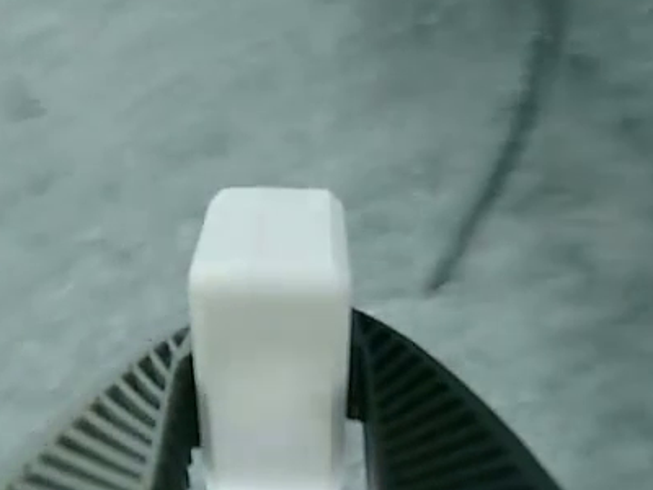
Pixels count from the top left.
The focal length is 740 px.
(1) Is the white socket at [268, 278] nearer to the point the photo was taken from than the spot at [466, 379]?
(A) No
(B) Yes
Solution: (B)
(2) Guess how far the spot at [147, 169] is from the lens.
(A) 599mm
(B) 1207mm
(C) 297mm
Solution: (C)
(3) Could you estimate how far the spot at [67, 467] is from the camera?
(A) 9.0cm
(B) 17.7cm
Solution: (A)
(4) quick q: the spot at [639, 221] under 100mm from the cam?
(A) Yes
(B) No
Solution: (B)
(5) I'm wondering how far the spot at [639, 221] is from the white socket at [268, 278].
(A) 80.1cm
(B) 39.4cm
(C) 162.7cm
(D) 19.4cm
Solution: (D)
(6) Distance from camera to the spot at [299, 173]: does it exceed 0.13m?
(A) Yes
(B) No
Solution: (A)
